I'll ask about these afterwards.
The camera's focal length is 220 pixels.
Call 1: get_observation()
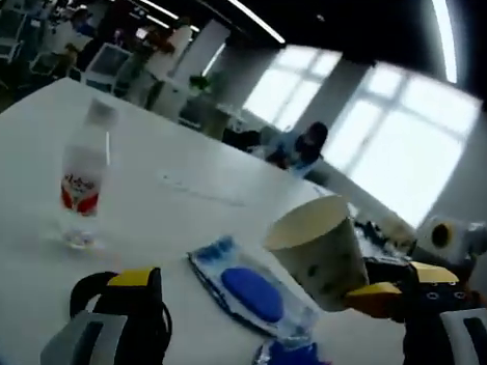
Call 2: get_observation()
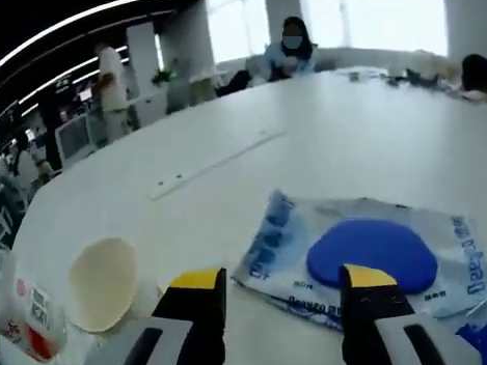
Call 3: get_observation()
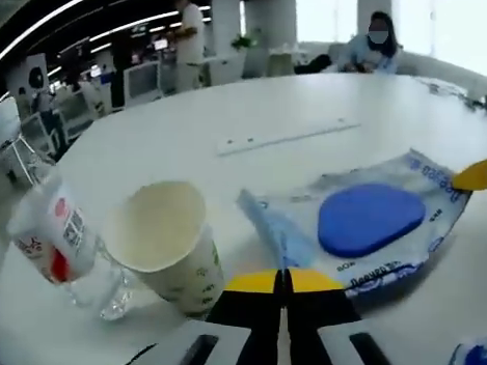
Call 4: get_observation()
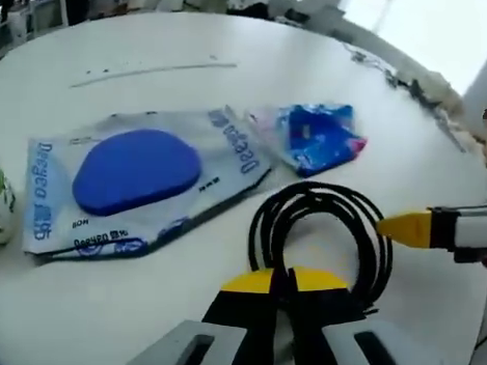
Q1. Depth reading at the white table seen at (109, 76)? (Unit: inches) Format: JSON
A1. {"value_in": 10}

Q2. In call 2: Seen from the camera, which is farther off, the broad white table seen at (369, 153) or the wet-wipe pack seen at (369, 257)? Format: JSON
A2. {"value": "broad white table"}

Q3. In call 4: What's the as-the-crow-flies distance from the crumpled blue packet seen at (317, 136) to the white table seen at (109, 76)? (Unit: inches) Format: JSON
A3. {"value_in": 12}

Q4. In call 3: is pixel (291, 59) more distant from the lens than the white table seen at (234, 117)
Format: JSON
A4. {"value": true}

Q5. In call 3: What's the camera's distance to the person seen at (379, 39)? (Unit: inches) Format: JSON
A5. {"value_in": 47}

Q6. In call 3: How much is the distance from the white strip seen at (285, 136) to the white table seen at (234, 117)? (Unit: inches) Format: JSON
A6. {"value_in": 6}

